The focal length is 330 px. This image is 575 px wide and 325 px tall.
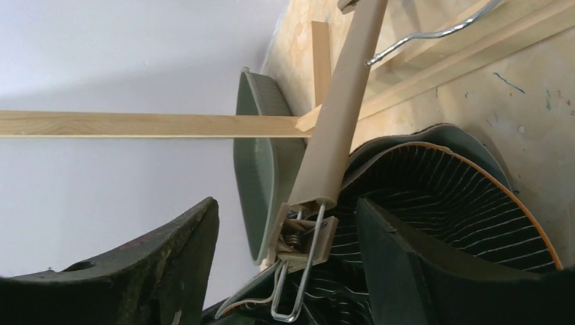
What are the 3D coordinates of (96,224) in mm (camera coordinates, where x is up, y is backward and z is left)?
(-150, -796, 461)

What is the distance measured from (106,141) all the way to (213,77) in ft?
1.184

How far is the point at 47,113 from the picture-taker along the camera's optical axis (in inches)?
12.38

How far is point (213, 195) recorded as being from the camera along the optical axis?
0.904 meters

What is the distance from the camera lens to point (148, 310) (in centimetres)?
7.6

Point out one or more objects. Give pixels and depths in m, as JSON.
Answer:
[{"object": "underwear", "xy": [446, 203], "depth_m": 0.173}, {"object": "clip", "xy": [304, 241], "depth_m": 0.148}]

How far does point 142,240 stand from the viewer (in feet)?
0.311

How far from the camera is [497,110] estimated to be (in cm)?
18.6

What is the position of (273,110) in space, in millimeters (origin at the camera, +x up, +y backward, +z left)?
(84, -521, 21)

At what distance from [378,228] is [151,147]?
0.894 m

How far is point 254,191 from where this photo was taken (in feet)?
2.336

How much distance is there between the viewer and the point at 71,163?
83.1 cm

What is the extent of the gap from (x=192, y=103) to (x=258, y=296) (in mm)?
754

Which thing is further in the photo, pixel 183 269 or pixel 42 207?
pixel 42 207

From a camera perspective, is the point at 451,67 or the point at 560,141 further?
the point at 451,67

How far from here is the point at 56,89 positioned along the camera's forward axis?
0.729 meters

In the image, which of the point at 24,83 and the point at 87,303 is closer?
the point at 87,303

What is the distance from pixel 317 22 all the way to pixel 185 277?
0.380 meters
